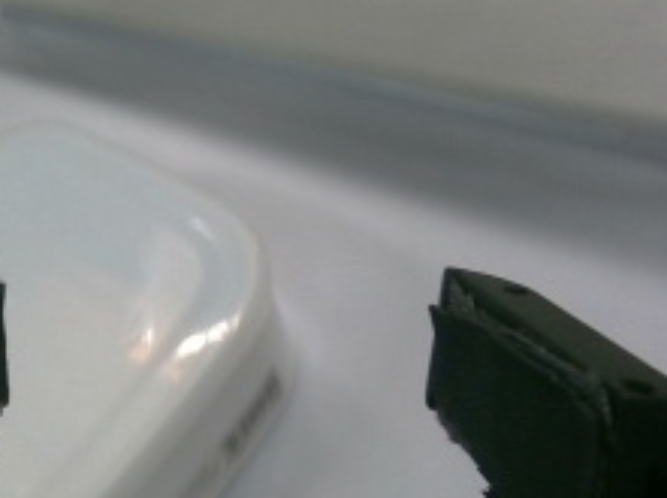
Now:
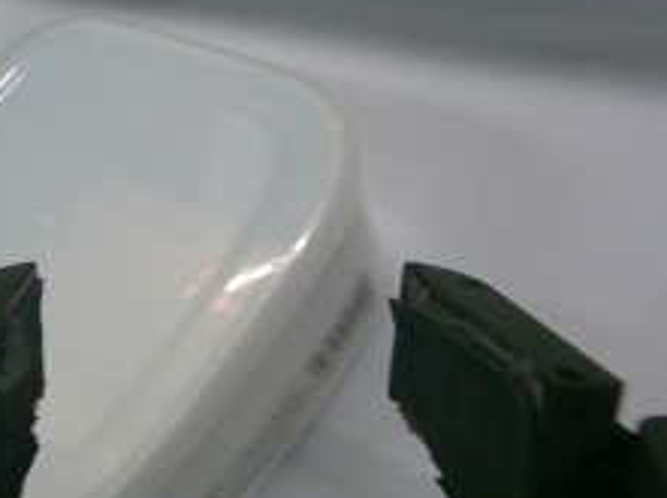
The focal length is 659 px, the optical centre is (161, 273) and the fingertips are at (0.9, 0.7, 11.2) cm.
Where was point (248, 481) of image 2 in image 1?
out of view
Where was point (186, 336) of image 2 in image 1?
[131, 401]
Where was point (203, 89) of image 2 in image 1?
[152, 203]
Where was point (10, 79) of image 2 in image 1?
out of view
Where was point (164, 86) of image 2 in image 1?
[121, 196]
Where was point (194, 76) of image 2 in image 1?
[146, 192]
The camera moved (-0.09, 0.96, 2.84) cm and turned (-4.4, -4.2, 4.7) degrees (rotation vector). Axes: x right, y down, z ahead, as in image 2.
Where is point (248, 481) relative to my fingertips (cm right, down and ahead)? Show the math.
In image 1: out of view, so can't triangulate
Estimated depth ≈ 16.8 cm
Right of the camera = (x - centre x) · depth / focal length = (248 - 161) · 16.8 / 659 = 2.2 cm
Down from the camera = (y - centre y) · depth / focal length = (481 - 273) · 16.8 / 659 = 5.3 cm
From the fingertips = (right, down, depth) - fingertips = (2.2, 5.3, 16.8) - (0.9, 0.7, 11.2) = (1.3, 4.6, 5.6) cm
If I closed now, would that point be between the fingertips? no
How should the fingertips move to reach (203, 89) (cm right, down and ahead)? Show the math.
In image 1: (152, 203)
Lens distortion: small
Without the rotation = (152, 203) rotated by (4.4, 4.2, -4.7) degrees = (193, 150)
Parallax in y = 150 - 89 = 61 px
Pixels from centre = 150 - 273 = -123 px
Depth = (focal length · move down - pixels from centre · move ahead) / parallax = (659 · 0.96 - (-123) · 2.84) / 61 = (632.64 - (-349.32)) / 61 = 981.96 / 61 = 16.1 cm
Right of the camera = (x - centre x) · depth / focal length = (203 - 161) · 16.1 / 659 = 1.0 cm
Down from the camera = (y - centre y) · depth / focal length = (89 - 273) · 16.1 / 659 = -4.5 cm
From the fingertips = (right, down, depth) - fingertips = (1.0, -4.5, 16.1) - (0.9, 0.7, 11.2) = (0.1, -5.2, 4.9) cm
If I closed now, would that point be between the fingertips? no
